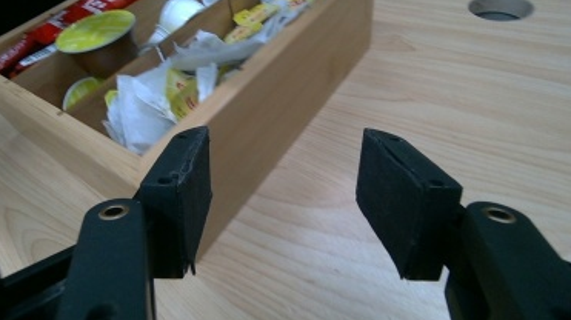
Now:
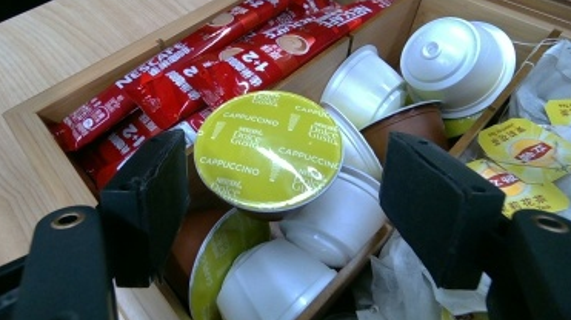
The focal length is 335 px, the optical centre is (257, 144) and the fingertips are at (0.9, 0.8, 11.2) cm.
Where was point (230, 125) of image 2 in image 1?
[76, 27]
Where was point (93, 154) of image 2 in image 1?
[11, 70]
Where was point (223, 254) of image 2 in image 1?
[84, 94]
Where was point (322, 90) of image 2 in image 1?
[156, 22]
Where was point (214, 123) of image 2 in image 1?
[68, 29]
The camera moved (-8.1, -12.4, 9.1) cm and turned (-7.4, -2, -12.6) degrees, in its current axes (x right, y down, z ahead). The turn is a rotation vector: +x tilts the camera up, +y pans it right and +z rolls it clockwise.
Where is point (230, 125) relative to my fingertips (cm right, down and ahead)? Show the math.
In image 1: (76, 27)
Lens distortion: small
With the camera's turn undone = (76, 27) rotated by (7.4, 2, 12.6) degrees = (116, -59)
Disparity in y = -59 - 125 = -184 px
Pixels from centre = -59 - 144 = -203 px
Depth = (focal length * move down - pixels from centre * move ahead) / disparity = (335 * (-12.4) - (-203) * 9.1) / (-184) = (-4154 - (-1847.3)) / (-184) = -2306.7 / (-184) = 12.5 cm
Right of the camera = (x - centre x) * depth / focal length = (230 - 257) * 12.5 / 335 = -1.0 cm
Down from the camera = (y - centre y) * depth / focal length = (125 - 144) * 12.5 / 335 = -0.7 cm
From the fingertips = (right, down, depth) - fingertips = (-1.0, -0.7, 12.5) - (0.9, 0.8, 11.2) = (-1.9, -1.5, 1.3) cm
Between the fingers? no
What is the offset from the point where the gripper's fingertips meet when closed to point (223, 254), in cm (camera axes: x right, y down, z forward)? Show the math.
In image 1: (84, 94)
Lens distortion: small
With the camera's turn undone = (84, 94) rotated by (7.4, 2, 12.6) degrees = (113, 14)
Disparity in y = 14 - 254 = -240 px
Pixels from centre = 14 - 144 = -130 px
Depth = (focal length * move down - pixels from centre * move ahead) / disparity = (335 * (-12.4) - (-130) * 9.1) / (-240) = (-4154 - (-1183)) / (-240) = -2971 / (-240) = 12.4 cm
Right of the camera = (x - centre x) * depth / focal length = (223 - 257) * 12.4 / 335 = -1.3 cm
Down from the camera = (y - centre y) * depth / focal length = (254 - 144) * 12.4 / 335 = 4.1 cm
From the fingertips = (right, down, depth) - fingertips = (-1.3, 4.1, 12.4) - (0.9, 0.8, 11.2) = (-2.2, 3.3, 1.2) cm
Between the fingers? no
